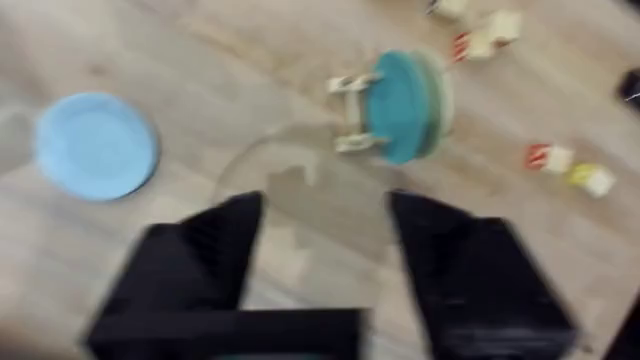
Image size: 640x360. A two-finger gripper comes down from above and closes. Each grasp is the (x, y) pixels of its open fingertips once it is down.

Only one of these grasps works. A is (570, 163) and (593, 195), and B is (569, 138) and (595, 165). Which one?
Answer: A

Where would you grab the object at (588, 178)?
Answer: [[569, 189], [586, 160]]

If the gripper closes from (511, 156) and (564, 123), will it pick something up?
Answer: No

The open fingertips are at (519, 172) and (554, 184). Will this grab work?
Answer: No

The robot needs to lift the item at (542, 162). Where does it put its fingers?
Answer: [[520, 172], [564, 144]]

